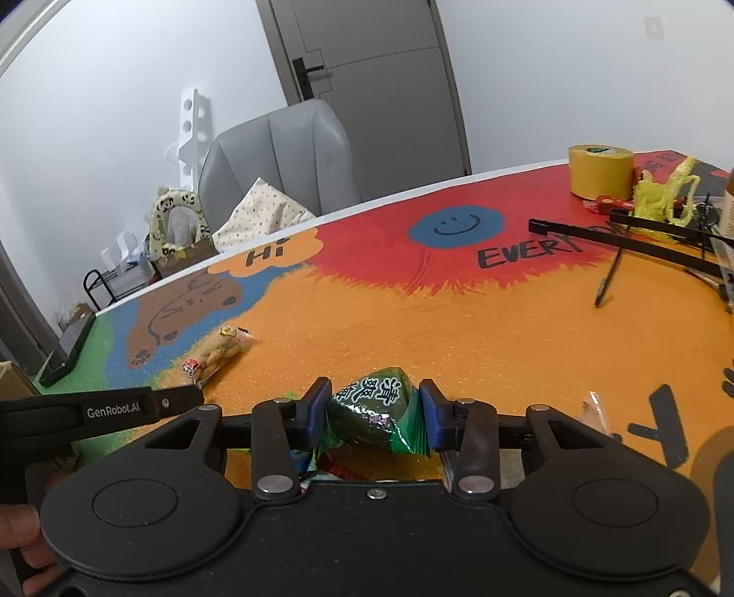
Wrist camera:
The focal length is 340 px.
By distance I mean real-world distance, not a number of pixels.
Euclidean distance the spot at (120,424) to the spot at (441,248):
273 mm
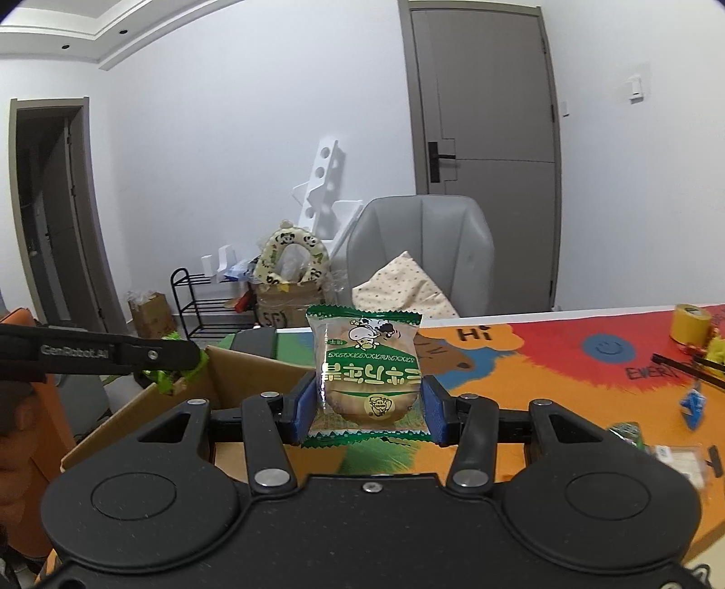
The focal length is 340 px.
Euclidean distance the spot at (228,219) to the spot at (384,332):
2158 mm
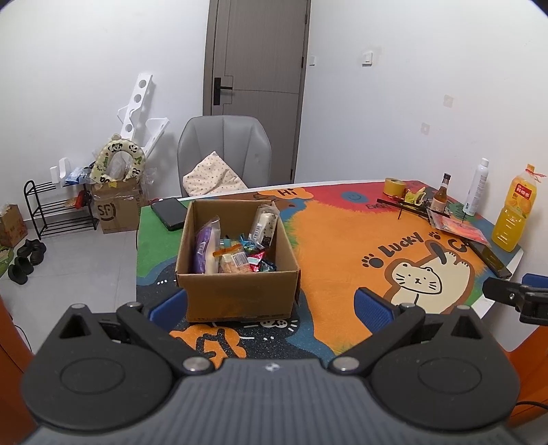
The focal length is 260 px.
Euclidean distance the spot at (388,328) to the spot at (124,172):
1924 mm
